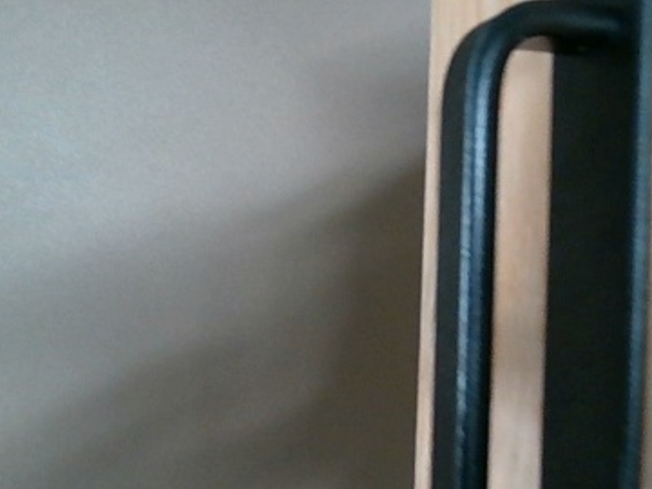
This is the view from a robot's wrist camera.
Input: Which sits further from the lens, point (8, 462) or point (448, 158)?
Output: point (8, 462)
